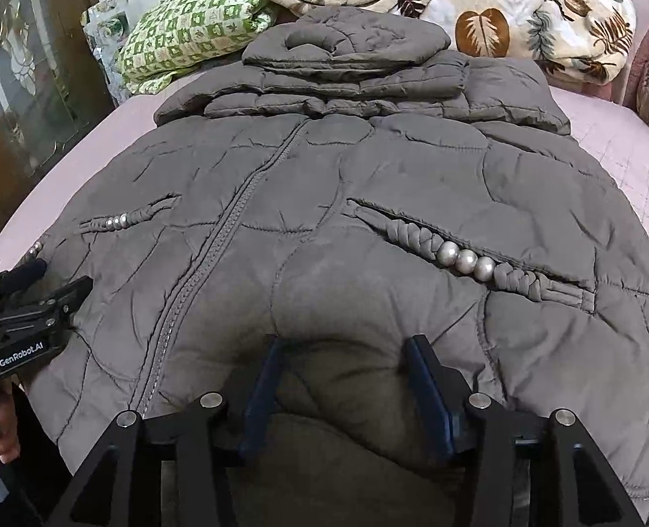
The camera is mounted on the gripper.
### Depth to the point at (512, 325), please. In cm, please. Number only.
10.1

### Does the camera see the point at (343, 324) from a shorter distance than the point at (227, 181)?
yes

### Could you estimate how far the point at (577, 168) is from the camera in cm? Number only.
16.0

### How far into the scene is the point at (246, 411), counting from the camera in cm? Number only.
7.1

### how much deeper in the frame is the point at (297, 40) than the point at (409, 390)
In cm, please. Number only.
19.3

